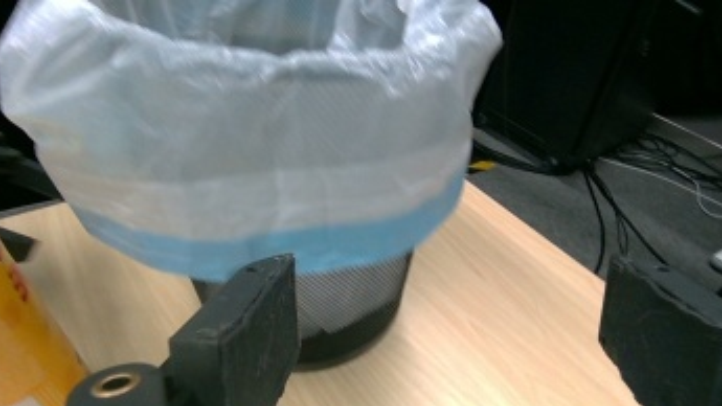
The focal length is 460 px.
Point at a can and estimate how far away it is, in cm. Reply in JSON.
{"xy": [26, 369], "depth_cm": 26.5}
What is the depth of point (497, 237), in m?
0.547
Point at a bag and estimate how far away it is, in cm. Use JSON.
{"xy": [247, 126], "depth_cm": 19.2}
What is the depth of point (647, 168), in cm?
197.0
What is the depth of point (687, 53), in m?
1.852
